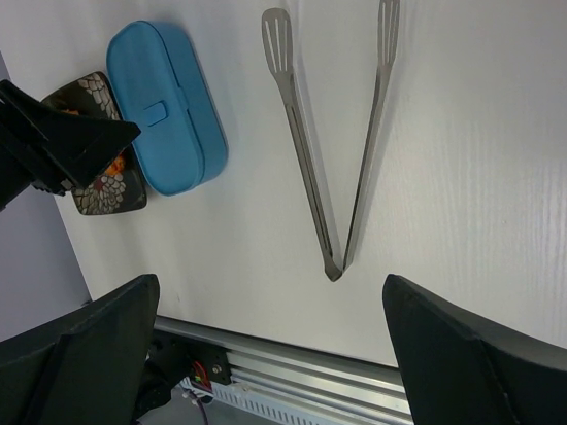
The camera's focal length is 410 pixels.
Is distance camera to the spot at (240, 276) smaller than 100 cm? Yes
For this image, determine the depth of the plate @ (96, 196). Roughly 64.2 cm from the viewpoint.
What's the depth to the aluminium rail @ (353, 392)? Maybe 49.6 cm.
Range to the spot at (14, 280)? Somewhere near 73.2 cm.
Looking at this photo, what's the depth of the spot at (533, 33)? Close to 29.2 cm.
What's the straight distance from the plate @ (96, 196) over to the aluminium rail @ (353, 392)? 48.6 cm
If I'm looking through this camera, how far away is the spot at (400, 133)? The spot at (400, 133) sits about 36.3 cm away.
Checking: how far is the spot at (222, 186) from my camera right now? Its depth is about 50.3 cm.
